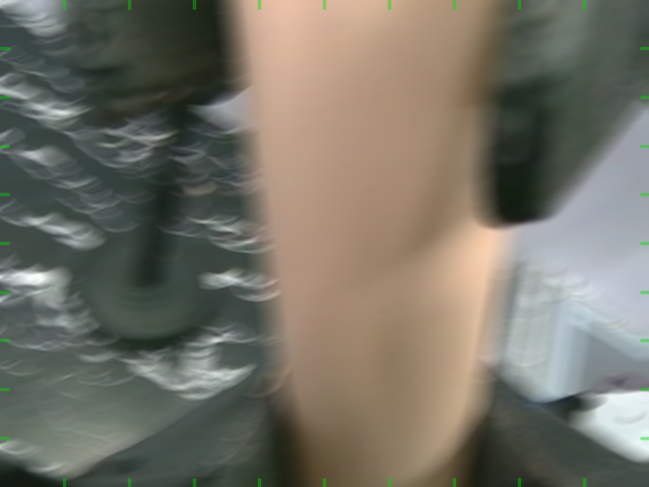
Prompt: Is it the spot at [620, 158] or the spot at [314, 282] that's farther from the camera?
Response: The spot at [620, 158]

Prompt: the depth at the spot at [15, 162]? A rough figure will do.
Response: About 58 centimetres

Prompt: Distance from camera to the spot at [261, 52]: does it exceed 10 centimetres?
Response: No

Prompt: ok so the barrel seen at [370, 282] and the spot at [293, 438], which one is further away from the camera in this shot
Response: The spot at [293, 438]

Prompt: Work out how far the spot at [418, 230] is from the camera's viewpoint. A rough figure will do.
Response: About 7 centimetres

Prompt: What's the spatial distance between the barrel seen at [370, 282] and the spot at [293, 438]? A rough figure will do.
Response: About 4 centimetres

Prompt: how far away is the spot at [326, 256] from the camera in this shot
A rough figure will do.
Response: About 7 centimetres

